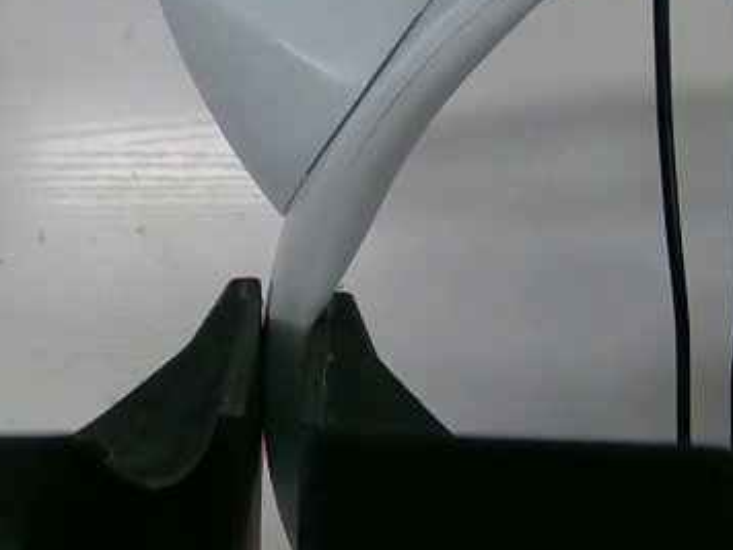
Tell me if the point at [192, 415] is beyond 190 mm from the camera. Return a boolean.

False

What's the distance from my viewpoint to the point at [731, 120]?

382 mm.

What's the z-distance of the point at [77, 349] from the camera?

Somewhere near 400 mm.

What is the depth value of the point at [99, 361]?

About 401 mm from the camera.

